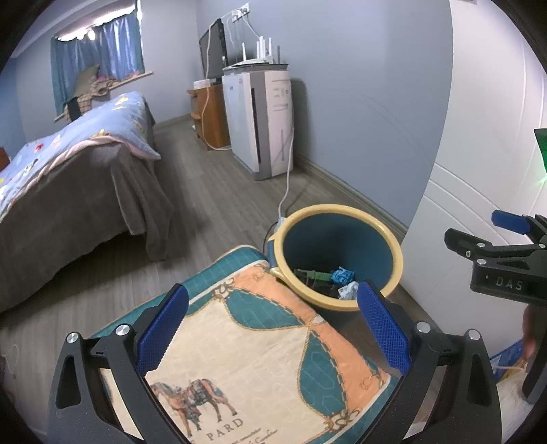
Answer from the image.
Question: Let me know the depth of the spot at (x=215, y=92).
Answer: 1.217 m

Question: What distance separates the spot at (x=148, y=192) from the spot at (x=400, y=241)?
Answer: 0.979 m

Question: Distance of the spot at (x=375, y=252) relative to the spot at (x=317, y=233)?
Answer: 0.149 m

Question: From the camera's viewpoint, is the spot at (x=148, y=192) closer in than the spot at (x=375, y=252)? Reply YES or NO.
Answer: NO

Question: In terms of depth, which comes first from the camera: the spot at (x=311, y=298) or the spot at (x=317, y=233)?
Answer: the spot at (x=311, y=298)

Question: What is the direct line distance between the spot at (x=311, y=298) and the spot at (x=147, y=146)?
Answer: 0.727 m

